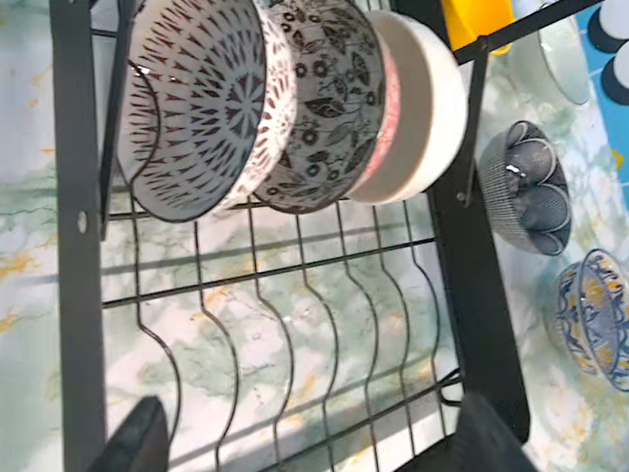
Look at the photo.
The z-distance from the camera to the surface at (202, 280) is 31.6 cm.
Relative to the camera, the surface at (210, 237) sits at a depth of 32.2 cm.
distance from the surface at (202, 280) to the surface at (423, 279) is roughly 20.4 cm
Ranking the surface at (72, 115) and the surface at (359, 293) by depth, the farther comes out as the surface at (359, 293).
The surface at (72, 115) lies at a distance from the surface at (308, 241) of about 18.3 cm.
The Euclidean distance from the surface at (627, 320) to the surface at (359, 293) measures 34.8 cm.
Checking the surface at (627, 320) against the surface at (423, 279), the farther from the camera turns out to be the surface at (627, 320).
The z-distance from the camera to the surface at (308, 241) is 37.2 cm.
